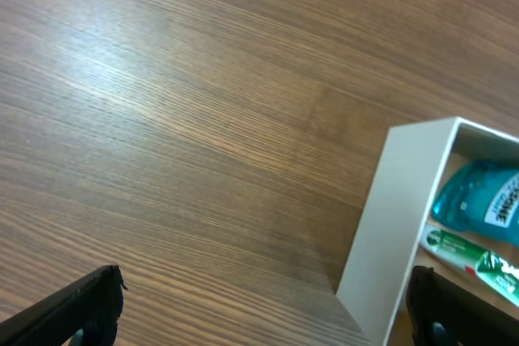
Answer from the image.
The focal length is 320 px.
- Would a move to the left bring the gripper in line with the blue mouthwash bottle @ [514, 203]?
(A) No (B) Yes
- A
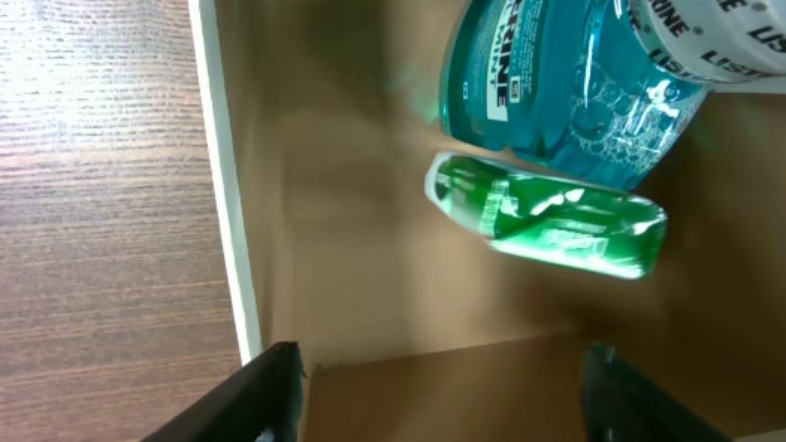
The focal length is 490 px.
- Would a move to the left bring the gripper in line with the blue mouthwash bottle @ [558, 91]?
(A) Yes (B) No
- B
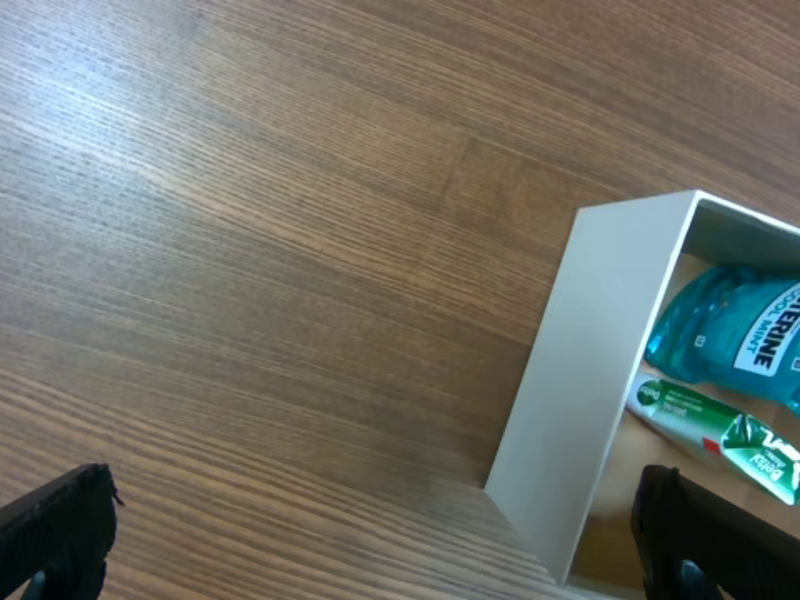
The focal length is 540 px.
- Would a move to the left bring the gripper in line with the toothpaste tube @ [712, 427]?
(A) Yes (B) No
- B
